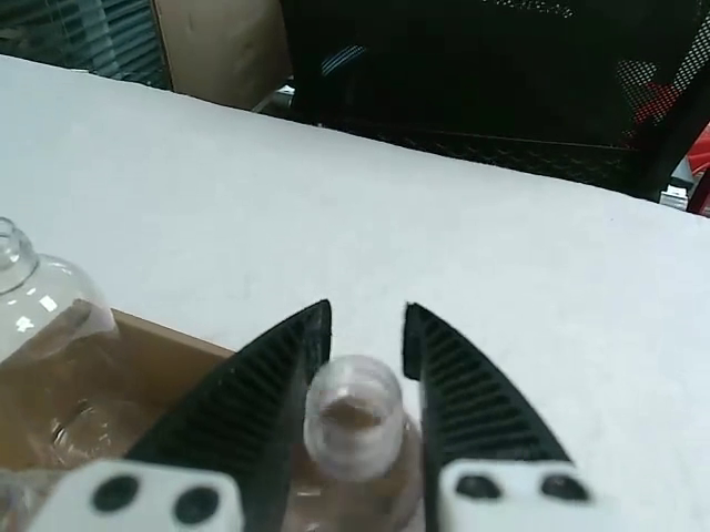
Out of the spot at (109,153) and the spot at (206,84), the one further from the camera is the spot at (206,84).
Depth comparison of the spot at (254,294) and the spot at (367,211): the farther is the spot at (367,211).
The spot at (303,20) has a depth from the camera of 534 mm.
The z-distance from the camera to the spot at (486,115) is 553 mm.
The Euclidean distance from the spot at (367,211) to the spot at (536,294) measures 125 mm.
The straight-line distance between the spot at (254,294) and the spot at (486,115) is 382 mm.
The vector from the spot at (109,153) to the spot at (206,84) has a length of 824 mm.
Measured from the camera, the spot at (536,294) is 304 mm away.
